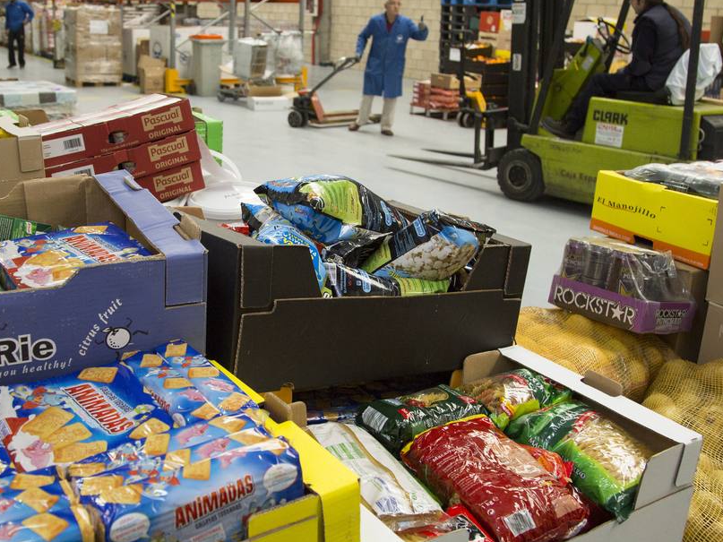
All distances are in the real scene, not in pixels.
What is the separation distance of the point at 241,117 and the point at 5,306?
987 centimetres

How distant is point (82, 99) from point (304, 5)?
4069 millimetres

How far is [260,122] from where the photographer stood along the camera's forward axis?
10565 millimetres

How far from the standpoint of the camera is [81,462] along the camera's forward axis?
1.09 meters

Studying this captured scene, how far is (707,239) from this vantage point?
2615 mm

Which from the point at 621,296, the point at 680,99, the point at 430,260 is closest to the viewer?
the point at 430,260

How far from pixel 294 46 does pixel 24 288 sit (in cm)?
1145

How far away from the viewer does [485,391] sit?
1893mm

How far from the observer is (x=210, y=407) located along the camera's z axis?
1229 millimetres

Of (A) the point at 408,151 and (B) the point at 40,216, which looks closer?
(B) the point at 40,216

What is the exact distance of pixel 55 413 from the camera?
3.97ft

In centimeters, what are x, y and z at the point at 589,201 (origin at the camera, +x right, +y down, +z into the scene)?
(196, -61, 704)

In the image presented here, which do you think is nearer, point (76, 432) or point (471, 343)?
point (76, 432)

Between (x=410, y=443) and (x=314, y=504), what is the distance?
64 centimetres

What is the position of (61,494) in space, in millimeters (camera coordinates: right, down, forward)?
(-394, 294, 1009)

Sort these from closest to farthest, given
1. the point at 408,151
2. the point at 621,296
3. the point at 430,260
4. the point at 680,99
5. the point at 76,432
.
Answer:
the point at 76,432
the point at 430,260
the point at 621,296
the point at 680,99
the point at 408,151

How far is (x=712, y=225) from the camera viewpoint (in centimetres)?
260

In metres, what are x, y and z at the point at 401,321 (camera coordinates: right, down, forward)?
(0.09, 0.11, 1.77)

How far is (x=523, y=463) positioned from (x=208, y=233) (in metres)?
0.79

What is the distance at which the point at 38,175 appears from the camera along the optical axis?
2145 millimetres

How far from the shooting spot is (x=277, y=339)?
160 cm

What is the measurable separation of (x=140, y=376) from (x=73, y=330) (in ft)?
0.47

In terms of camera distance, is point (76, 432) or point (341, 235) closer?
point (76, 432)
